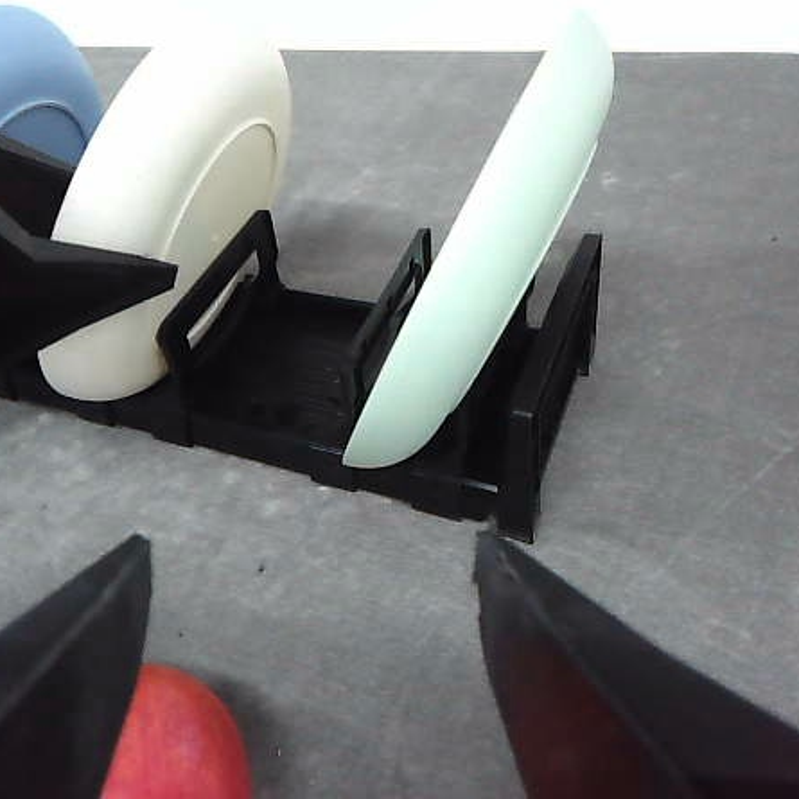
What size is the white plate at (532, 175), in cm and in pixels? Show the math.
True size ≈ 16.5 cm
Opposite edges: (384, 465), (601, 38)
Size in the image = sqrt((601 - 384)^2 + (465 - 38)^2) = 479 px
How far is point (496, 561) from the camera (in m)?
0.12
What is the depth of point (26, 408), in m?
0.47
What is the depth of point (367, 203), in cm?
56.7
